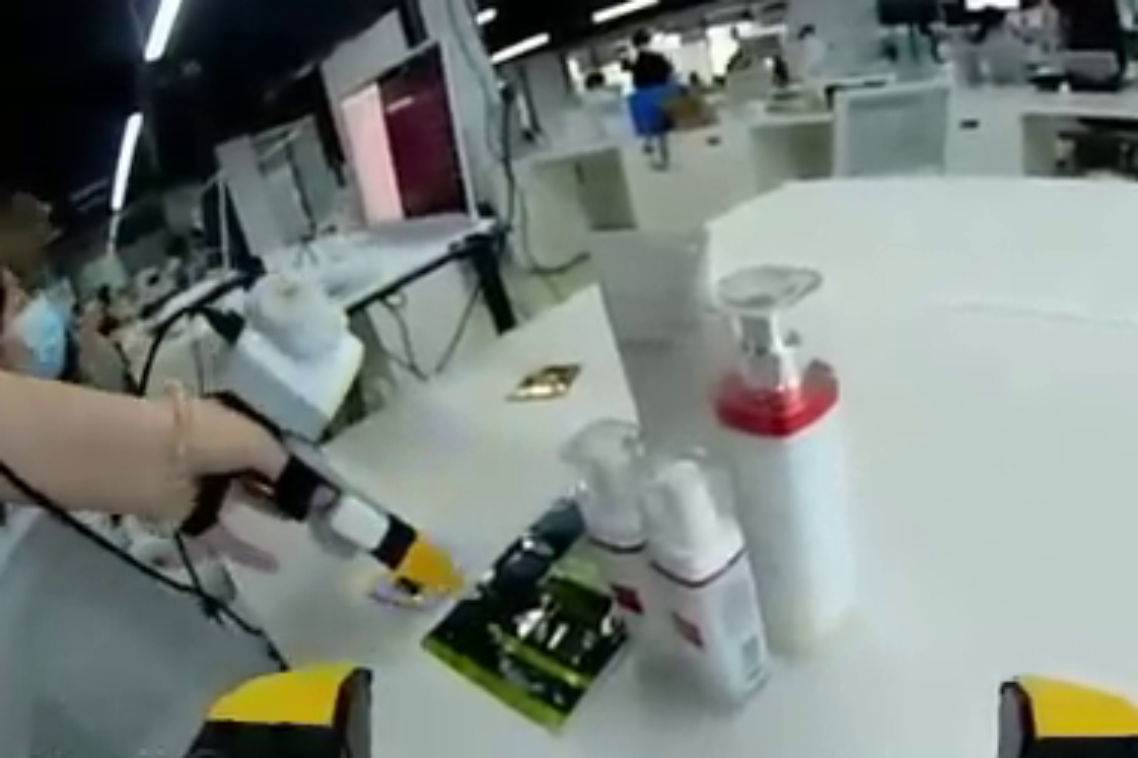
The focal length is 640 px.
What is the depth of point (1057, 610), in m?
0.242
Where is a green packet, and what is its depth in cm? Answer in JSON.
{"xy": [537, 631], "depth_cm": 31.4}
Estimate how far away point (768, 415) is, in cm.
21.8
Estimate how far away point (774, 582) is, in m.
0.248
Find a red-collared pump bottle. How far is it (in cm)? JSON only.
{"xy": [780, 409], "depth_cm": 21.6}
